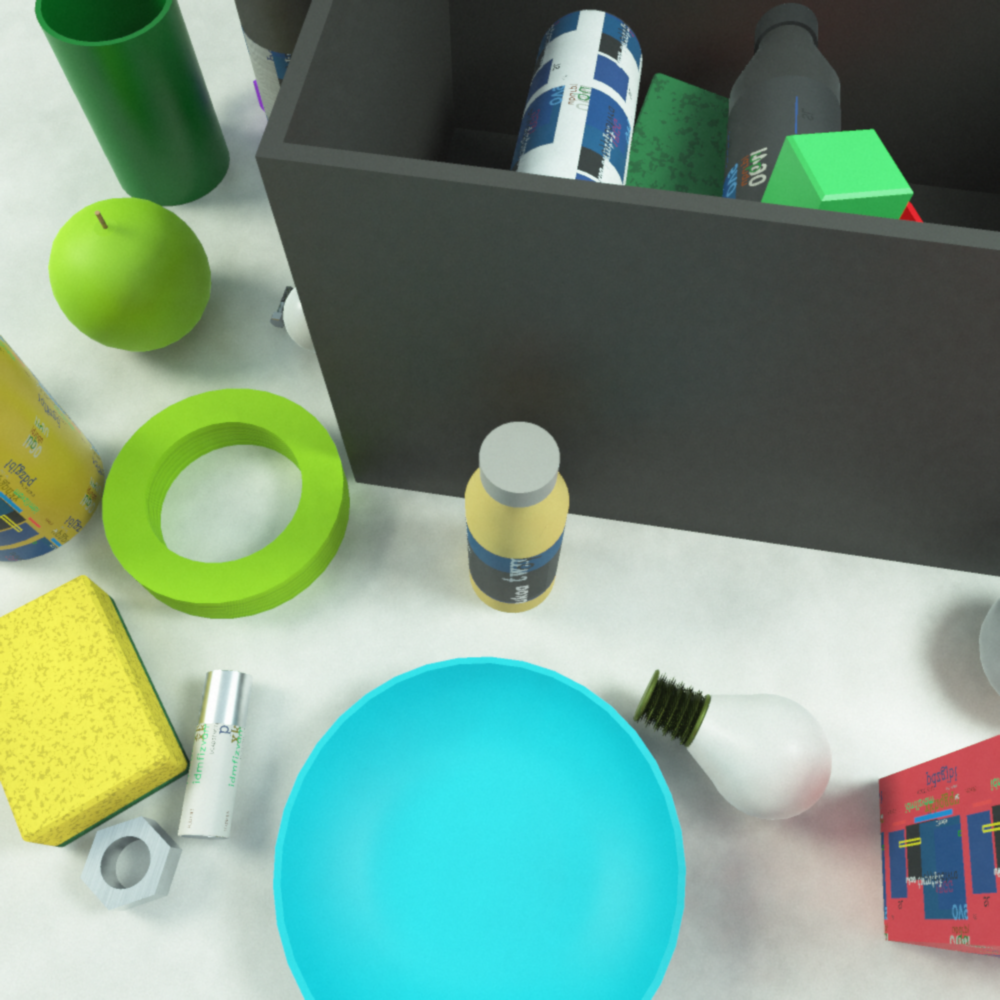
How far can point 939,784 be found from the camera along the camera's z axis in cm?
34.7

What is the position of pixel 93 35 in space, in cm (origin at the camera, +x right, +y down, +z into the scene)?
(-22.6, -25.9, 50.1)

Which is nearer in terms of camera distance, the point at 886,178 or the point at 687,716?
the point at 886,178

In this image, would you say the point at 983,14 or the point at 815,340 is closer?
the point at 815,340

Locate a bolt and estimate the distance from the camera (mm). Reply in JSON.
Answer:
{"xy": [278, 315], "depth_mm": 502}

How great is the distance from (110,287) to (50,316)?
3.70 inches

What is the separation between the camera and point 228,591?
16.37 inches

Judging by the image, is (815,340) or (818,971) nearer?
(815,340)

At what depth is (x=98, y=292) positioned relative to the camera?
44.1 centimetres

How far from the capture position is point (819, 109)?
0.392m

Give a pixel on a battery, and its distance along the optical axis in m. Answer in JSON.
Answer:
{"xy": [216, 756], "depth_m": 0.388}

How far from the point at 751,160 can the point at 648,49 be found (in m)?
0.156

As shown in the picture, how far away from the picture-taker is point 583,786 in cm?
39.6

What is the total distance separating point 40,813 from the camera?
365 millimetres

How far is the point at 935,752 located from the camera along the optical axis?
1.350 ft

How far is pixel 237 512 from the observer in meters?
0.459

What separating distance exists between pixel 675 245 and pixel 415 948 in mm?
294

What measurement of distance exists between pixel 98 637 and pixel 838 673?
33.9cm

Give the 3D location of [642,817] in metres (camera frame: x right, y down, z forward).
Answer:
(0.060, 0.134, 0.380)
